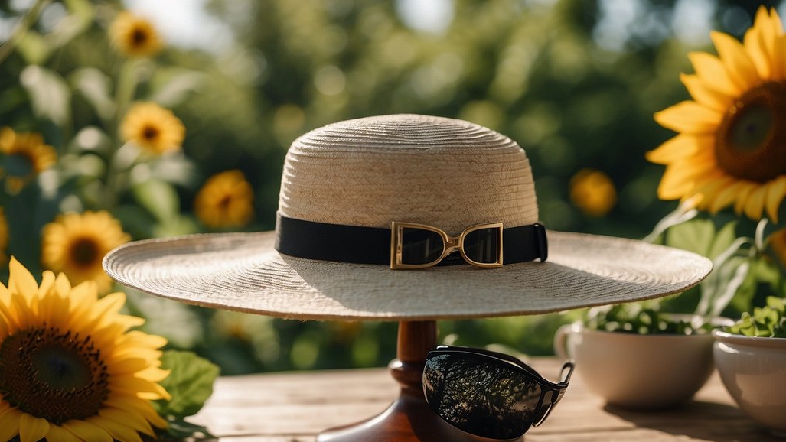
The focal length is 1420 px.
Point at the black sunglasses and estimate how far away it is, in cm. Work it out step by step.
Location: (490, 391)
Edges: (422, 378), (554, 403)
Apparent span = √((554 − 422)² + (403 − 378)²) = 134 px
Actual span ≈ 9.6 cm
Distance = focal length × actual span ÷ apparent span = 1420 × 9.6 ÷ 134 = 101.7 cm
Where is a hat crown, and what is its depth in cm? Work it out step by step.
Location: (407, 173)
Edges: (284, 170), (531, 177)
Apparent span = √((531 − 284)² + (177 − 170)²) = 247 px
Actual span ≈ 17.8 cm
Distance = focal length × actual span ÷ apparent span = 1420 × 17.8 ÷ 247 = 102.3 cm
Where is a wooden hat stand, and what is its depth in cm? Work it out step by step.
Location: (409, 421)
Edges: (318, 434), (521, 438)
Apparent span = √((521 − 318)² + (438 − 434)²) = 203 px
Actual span ≈ 14.9 cm
Distance = focal length × actual span ÷ apparent span = 1420 × 14.9 ÷ 203 = 104.2 cm
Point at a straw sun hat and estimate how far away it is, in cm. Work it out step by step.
Location: (360, 232)
Edges: (104, 259), (708, 259)
Apparent span = 708 − 104 = 604 px
Actual span ≈ 43.4 cm
Distance = focal length × actual span ÷ apparent span = 1420 × 43.4 ÷ 604 = 102.0 cm
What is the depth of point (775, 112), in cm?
114.2
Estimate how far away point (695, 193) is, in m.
1.19
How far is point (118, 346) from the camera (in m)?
1.04
